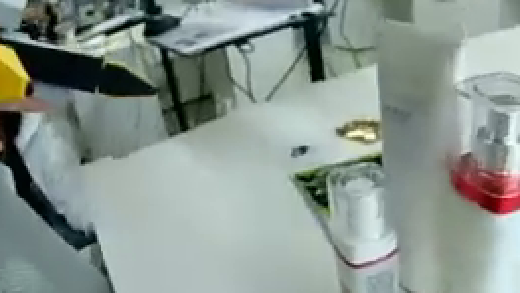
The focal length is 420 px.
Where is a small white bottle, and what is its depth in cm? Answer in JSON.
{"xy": [362, 236], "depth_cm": 19.9}
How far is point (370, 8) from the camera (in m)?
3.744
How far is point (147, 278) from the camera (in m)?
0.340
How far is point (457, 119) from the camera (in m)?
0.175
